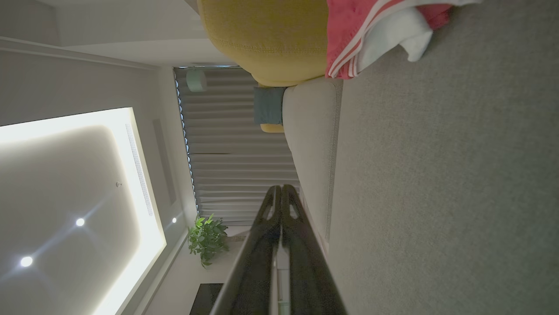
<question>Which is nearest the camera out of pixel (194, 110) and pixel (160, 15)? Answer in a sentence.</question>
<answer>Depth-wise, of pixel (194, 110) and pixel (160, 15), the nearer is pixel (160, 15).</answer>
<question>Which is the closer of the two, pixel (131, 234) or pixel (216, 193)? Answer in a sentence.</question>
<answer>Of pixel (131, 234) and pixel (216, 193), nearest the camera position is pixel (131, 234).</answer>
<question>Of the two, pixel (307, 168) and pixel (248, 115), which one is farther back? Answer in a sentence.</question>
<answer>Comparing pixel (307, 168) with pixel (248, 115), the object at greater depth is pixel (248, 115).</answer>
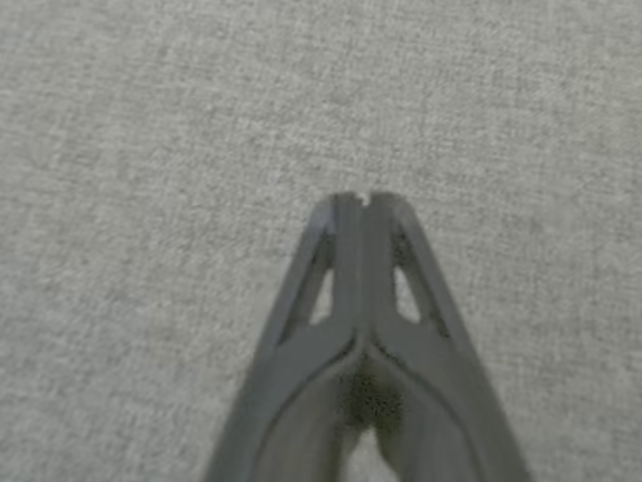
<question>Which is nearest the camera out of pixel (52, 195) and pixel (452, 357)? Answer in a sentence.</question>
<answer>Depth-wise, of pixel (52, 195) and pixel (452, 357), the nearer is pixel (452, 357).</answer>
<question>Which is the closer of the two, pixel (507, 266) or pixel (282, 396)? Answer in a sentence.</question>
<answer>Of pixel (507, 266) and pixel (282, 396), nearest the camera position is pixel (282, 396).</answer>
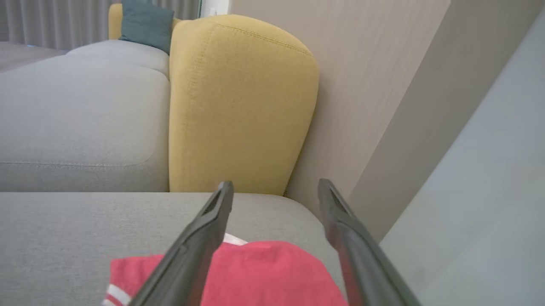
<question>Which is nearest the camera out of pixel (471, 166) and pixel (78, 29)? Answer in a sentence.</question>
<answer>Depth-wise, of pixel (471, 166) and pixel (78, 29), the nearer is pixel (471, 166).</answer>
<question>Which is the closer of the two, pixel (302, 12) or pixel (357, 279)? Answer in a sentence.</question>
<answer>Of pixel (302, 12) and pixel (357, 279), nearest the camera position is pixel (357, 279).</answer>
